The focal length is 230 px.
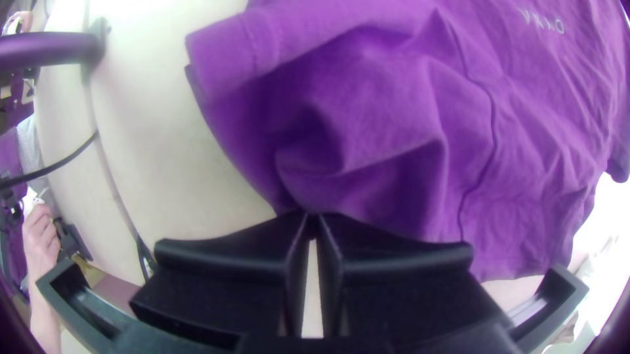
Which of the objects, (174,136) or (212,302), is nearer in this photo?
(212,302)

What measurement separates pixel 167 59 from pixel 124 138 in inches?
2.87

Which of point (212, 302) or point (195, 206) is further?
point (195, 206)

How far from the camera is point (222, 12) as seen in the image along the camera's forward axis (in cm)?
9.4

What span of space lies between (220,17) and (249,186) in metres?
0.09

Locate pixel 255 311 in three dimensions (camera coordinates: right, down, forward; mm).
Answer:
(-10, 28, 31)

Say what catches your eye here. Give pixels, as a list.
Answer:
- sleeve cuff (226, 59)

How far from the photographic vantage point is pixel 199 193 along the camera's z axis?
121 millimetres

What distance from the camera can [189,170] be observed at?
0.12m

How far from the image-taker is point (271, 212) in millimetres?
117

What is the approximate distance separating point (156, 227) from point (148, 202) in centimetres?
2.2

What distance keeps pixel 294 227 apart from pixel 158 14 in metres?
0.15

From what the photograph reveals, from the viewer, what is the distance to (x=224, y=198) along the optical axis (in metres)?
0.12

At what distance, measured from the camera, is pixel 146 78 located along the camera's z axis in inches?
4.26

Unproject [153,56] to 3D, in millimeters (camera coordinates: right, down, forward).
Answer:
(-101, -59, 104)

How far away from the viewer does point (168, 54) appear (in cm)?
10.3

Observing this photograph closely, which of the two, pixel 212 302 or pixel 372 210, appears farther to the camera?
pixel 372 210

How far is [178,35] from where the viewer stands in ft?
0.33
